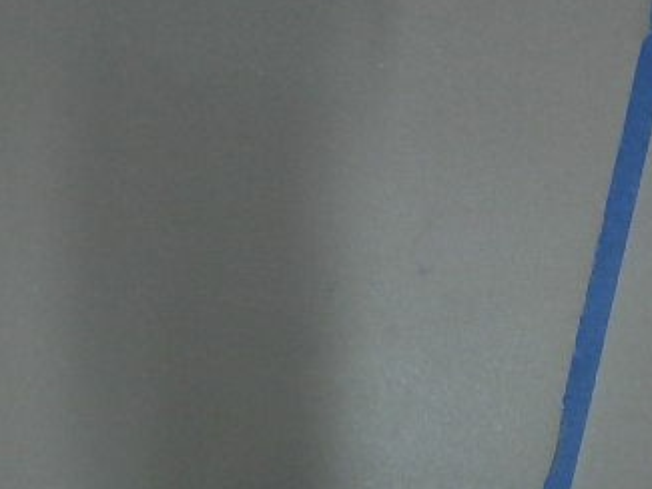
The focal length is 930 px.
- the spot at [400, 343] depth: 13.1 inches.
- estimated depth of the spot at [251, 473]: 13.8 inches.
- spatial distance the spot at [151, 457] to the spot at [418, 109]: 6.3 inches.
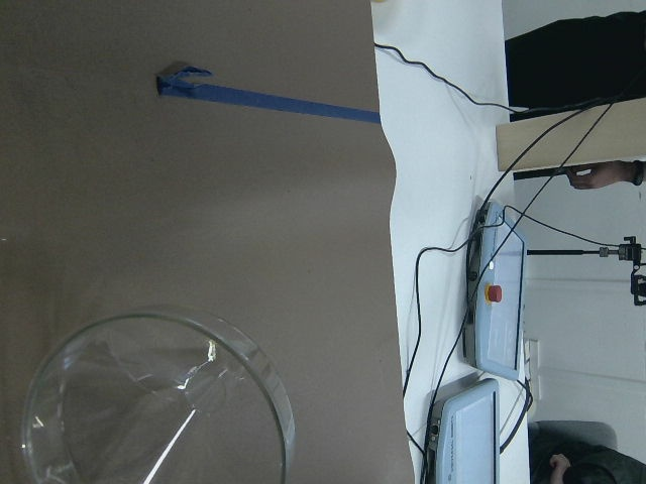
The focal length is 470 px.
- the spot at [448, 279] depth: 30.2 inches.
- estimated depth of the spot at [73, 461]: 8.5 inches.
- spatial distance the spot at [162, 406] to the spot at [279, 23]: 10.2 inches.
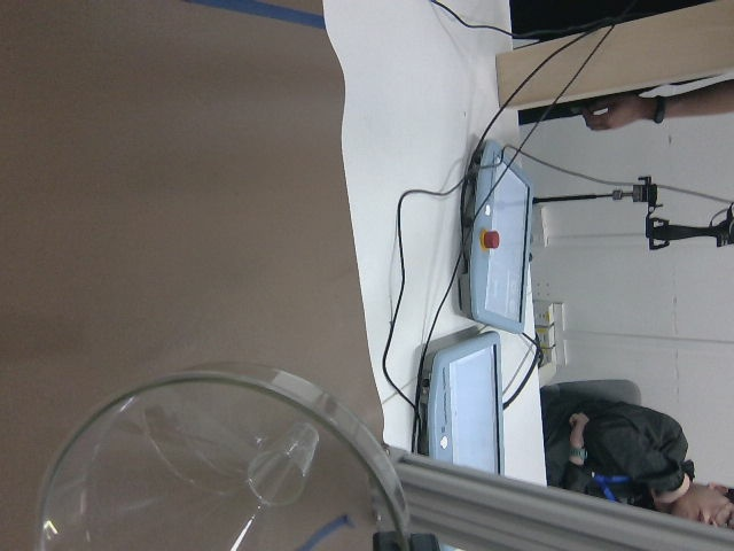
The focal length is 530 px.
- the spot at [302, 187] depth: 15.6 inches.
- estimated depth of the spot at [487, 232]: 32.4 inches.
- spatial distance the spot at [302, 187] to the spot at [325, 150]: 1.6 inches.
